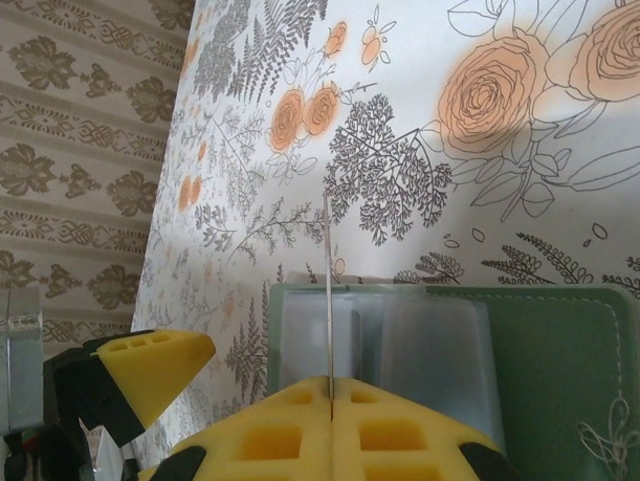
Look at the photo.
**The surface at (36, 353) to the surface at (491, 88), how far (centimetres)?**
The surface at (491, 88) lies at a distance from the surface at (36, 353) of about 17.4 centimetres.

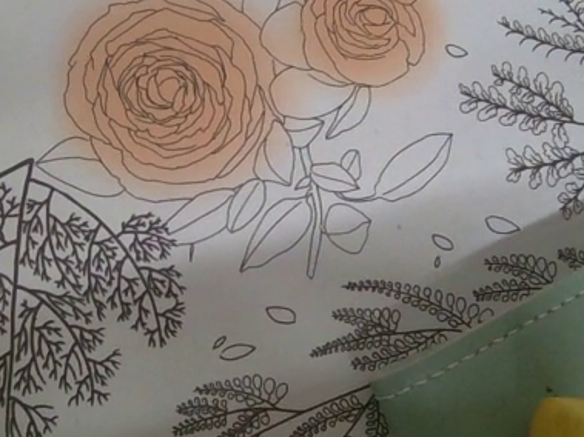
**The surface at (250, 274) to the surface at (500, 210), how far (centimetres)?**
The surface at (500, 210) lies at a distance from the surface at (250, 274) of about 5.2 centimetres.

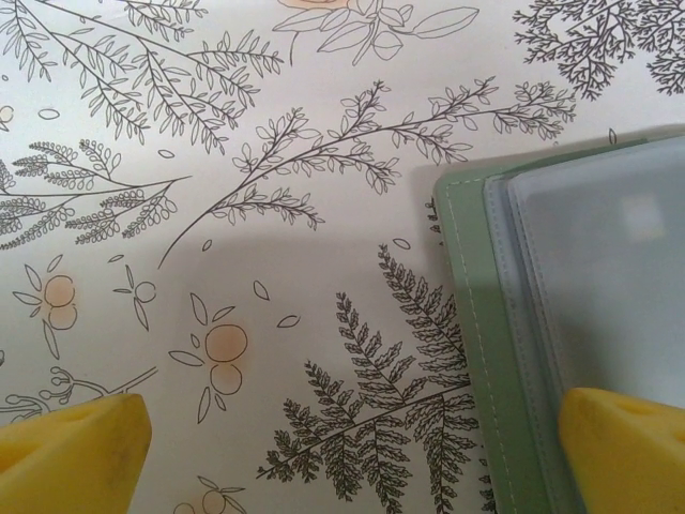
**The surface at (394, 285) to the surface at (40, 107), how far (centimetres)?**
The surface at (40, 107) lies at a distance from the surface at (394, 285) of about 13.5 centimetres.

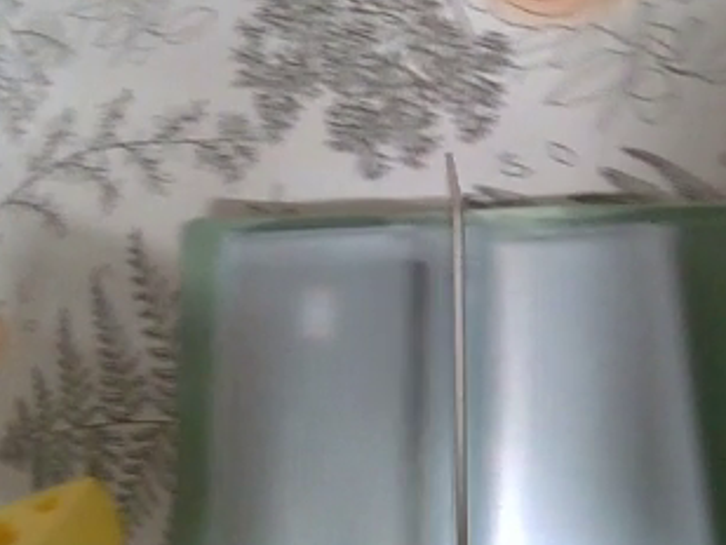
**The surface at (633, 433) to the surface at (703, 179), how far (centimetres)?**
The surface at (703, 179) lies at a distance from the surface at (633, 433) of about 4.6 centimetres.

